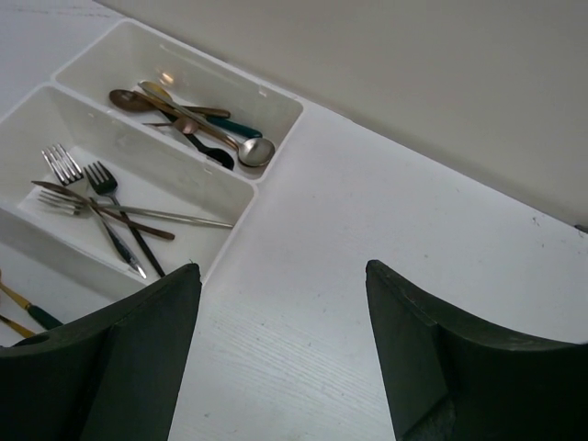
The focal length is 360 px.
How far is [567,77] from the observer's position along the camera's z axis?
16.17 inches

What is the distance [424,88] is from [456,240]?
8.53 inches

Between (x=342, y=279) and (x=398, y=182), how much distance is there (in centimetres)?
18.4

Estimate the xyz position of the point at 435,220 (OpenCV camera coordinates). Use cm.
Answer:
(20.2, -0.5, 52.5)

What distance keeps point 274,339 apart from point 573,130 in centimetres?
45.7

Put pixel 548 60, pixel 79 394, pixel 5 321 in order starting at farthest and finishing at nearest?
pixel 548 60 → pixel 5 321 → pixel 79 394

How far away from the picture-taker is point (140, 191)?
0.451 meters

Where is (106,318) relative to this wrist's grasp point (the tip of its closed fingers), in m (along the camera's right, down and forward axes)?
(-0.042, 0.004, -0.060)

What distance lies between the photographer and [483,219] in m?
0.544

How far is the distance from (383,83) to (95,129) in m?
0.380

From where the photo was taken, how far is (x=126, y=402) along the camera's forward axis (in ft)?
0.275

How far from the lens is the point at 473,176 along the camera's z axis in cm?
58.9

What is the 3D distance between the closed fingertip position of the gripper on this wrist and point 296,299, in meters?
0.295

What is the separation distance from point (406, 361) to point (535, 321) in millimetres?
496

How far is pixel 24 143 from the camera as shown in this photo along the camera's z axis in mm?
392

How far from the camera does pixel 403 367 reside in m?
0.098

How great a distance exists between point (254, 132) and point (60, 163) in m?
0.247

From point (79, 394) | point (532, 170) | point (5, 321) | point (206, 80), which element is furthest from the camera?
point (532, 170)

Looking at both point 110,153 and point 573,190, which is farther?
point 573,190

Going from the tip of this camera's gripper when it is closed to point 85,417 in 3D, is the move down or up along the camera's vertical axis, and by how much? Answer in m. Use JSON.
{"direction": "down", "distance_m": 0.018}

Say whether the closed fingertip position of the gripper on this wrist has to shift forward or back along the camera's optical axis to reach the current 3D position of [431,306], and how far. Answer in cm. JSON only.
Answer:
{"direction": "back", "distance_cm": 5.6}

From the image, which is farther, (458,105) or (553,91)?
(458,105)

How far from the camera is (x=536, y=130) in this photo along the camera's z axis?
18.86 inches

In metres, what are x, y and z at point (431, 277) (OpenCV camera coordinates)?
(0.181, 0.072, 0.483)

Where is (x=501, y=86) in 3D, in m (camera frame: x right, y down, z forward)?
(0.257, -0.171, 0.449)

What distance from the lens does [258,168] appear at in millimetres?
491

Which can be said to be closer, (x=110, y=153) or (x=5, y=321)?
(x=5, y=321)
